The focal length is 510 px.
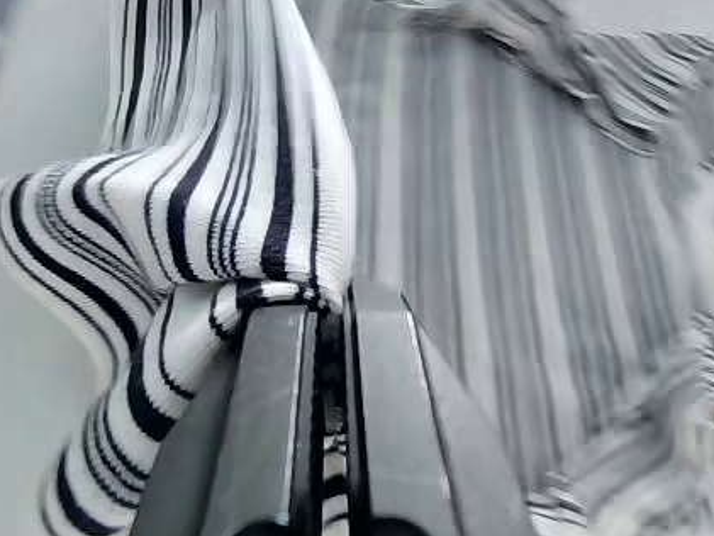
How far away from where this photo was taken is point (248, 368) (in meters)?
0.07

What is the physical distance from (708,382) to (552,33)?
200mm

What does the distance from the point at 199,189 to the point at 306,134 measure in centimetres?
2.7

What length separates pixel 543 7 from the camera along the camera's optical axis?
0.30m

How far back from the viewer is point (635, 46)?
0.32 m

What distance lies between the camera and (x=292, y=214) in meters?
0.10

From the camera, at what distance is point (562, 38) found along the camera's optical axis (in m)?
0.30

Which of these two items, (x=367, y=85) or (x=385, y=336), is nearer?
(x=385, y=336)

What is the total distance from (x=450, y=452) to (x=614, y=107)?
29.0cm

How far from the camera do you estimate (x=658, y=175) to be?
28.4cm

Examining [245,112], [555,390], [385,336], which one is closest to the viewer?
[385,336]

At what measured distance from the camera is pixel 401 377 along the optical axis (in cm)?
6.8

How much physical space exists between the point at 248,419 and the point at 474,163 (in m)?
0.21

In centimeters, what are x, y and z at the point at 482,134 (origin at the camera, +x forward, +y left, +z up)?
(26.1, -6.3, 6.7)

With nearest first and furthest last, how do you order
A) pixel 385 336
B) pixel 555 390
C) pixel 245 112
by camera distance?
pixel 385 336
pixel 245 112
pixel 555 390

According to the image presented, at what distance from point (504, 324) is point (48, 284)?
167 mm

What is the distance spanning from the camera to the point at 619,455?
199mm

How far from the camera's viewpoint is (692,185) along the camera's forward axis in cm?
28.7

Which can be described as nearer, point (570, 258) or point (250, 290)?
point (250, 290)

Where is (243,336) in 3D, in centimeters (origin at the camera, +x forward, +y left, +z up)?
(7.7, 1.7, -1.0)

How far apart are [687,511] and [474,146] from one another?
174mm

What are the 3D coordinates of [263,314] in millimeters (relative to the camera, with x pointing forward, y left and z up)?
(80, 15, -7)

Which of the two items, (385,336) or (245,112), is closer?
(385,336)
